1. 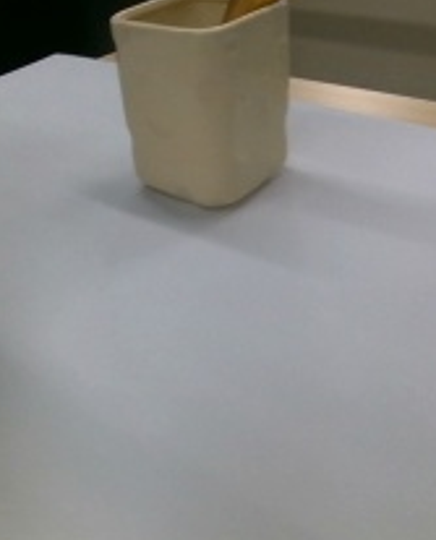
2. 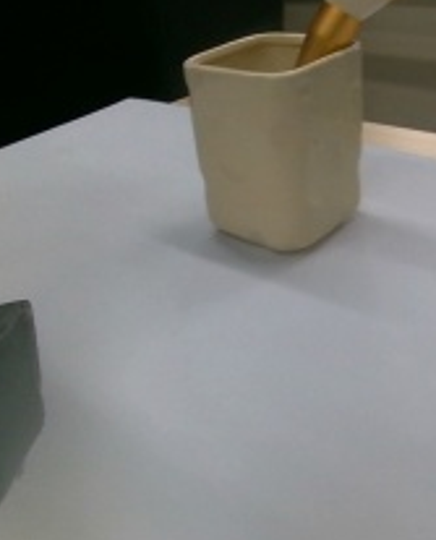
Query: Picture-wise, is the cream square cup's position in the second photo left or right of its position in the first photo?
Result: right
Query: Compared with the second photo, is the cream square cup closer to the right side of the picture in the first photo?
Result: no
